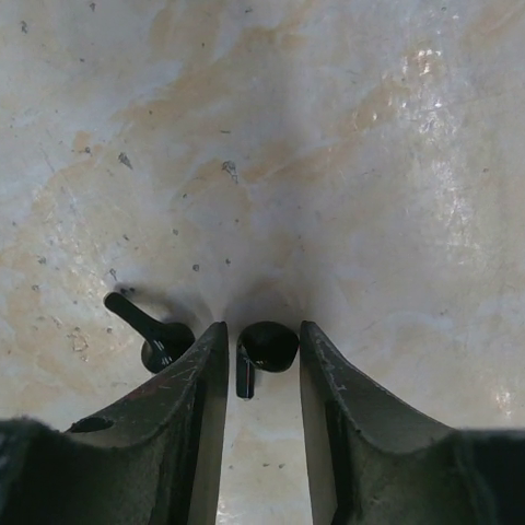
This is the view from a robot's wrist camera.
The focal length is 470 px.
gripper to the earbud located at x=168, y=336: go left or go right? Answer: left
